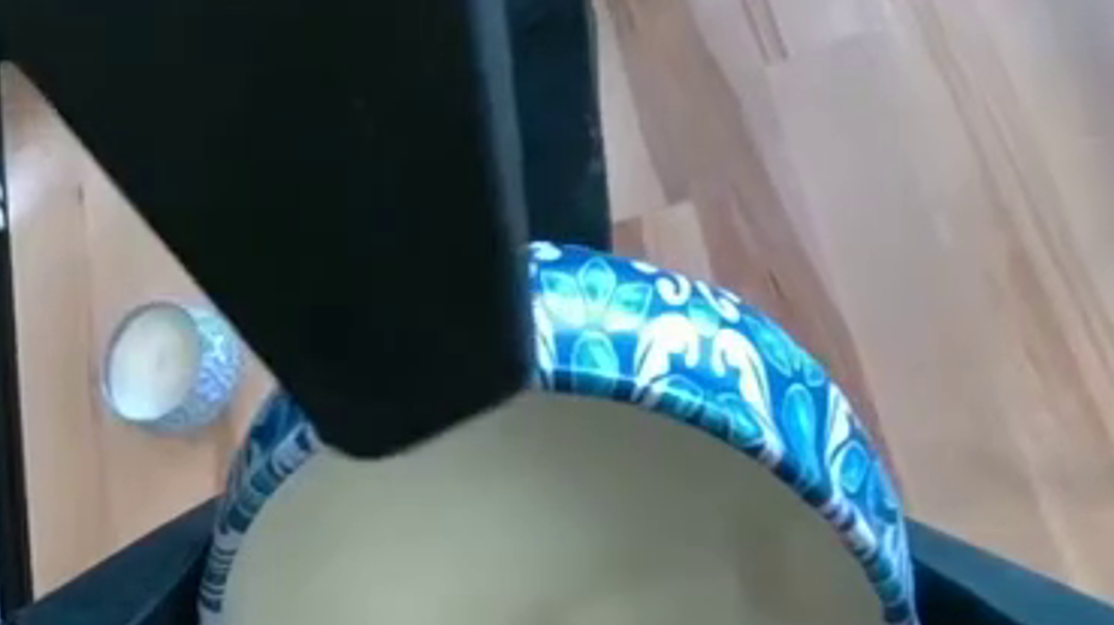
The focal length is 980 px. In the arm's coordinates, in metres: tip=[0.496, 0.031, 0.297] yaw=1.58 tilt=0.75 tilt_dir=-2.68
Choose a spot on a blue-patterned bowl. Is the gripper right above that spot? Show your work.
Blue-patterned bowl: pixel (569, 575)
Going straight down, the gripper lands at: (557, 534)
Gap right in the picture ~ 0.003 m
Gap up in the picture ~ -0.005 m
Picture right, in the arm's axes = (cos(yaw), sin(yaw)) = (cos(1.58), sin(1.58)) = (-0.009, 1.000)
Picture up, in the arm's axes = (-sin(yaw), cos(yaw)) = (-1.000, -0.009)
Move = gap right * picture right + gap up * picture up = 0.003 * (-0.009, 1.000) + (-0.005) * (-1.000, -0.009) = (0.005, 0.003) m
New position = tip + move = (0.496, 0.031) + (0.005, 0.003) = (0.501, 0.034) m
Distance to move = sqrt(0.005**2 + 0.003**2) = 0.006 m
Lined up (within 0.02 m)? 0.006 < 0.02, so yes
